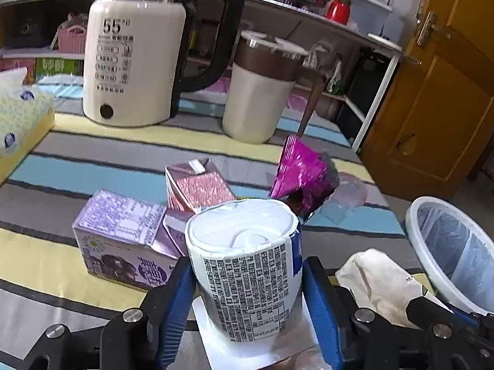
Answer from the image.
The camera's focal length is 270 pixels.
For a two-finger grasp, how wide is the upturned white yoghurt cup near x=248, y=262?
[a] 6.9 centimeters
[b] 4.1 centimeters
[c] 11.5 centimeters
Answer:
b
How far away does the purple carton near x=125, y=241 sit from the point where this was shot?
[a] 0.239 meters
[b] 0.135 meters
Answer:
b
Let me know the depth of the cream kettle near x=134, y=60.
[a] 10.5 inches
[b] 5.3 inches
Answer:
a
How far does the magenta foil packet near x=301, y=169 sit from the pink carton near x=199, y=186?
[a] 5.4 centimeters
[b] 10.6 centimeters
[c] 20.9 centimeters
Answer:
b
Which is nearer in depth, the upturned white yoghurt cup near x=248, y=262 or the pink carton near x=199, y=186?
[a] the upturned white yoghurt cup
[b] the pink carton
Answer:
a
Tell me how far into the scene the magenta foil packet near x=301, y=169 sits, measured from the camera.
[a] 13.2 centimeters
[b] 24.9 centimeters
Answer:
b
